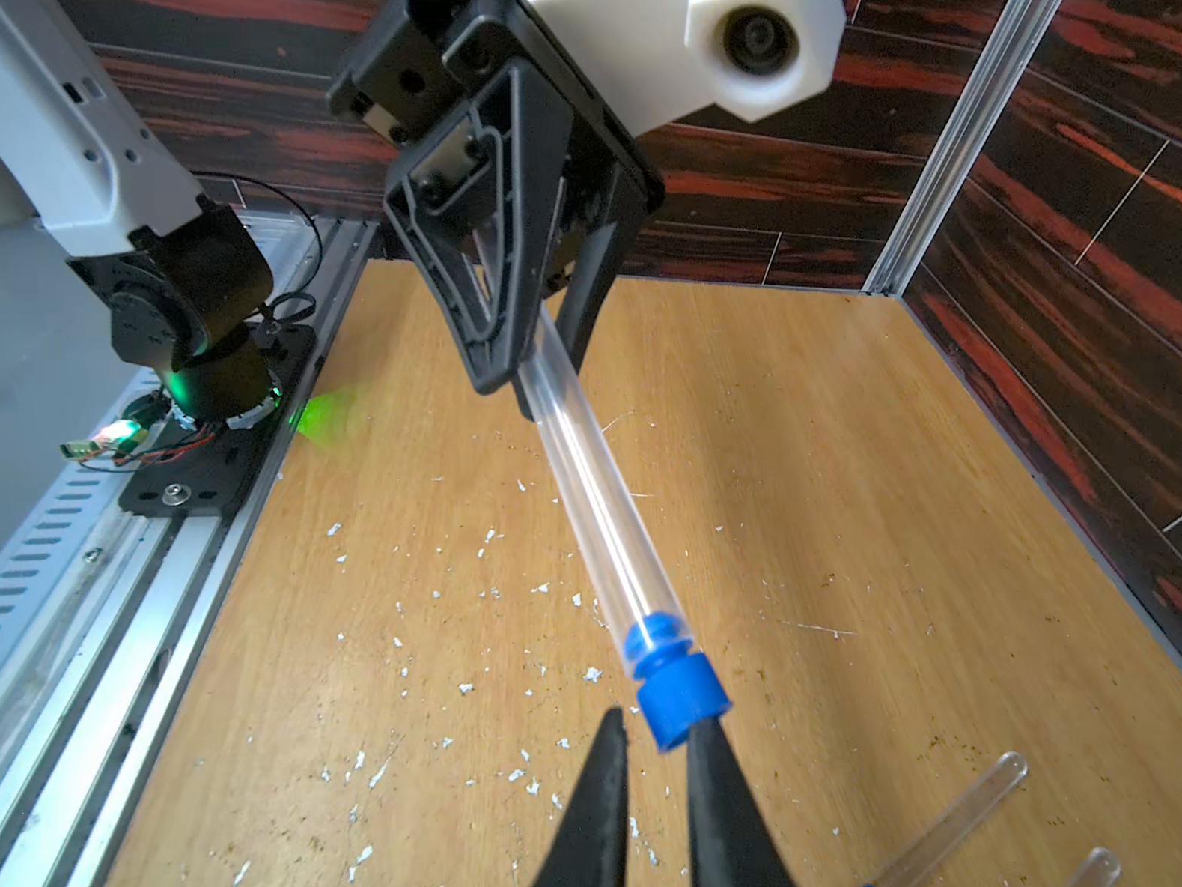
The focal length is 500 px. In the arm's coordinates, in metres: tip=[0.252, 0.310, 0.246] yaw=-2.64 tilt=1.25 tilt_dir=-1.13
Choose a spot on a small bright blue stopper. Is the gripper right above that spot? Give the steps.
Small bright blue stopper: pixel (674, 693)
Where the gripper would land: (642, 745)
Error right in the image ≈ 0.006 m
Error up in the image ≈ 0.008 m
Image right, in the arm's axes = (cos(yaw), sin(yaw)) = (cos(-2.64), sin(-2.64)) = (-0.877, -0.481)
Image up, in the arm's axes = (-sin(yaw), cos(yaw)) = (0.481, -0.877)
Move = error right * image right + error up * image up = 0.006 * (-0.877, -0.481) + 0.008 * (0.481, -0.877) = (-0.001, -0.010) m
Goal = tip + move = (0.252, 0.310) + (-0.001, -0.010) = (0.251, 0.300) m
Distance to move = sqrt((-0.001)^2 + (-0.010)^2) = 0.010 m
Lined up (within 0.02 m)? 0.010 < 0.02, so yes
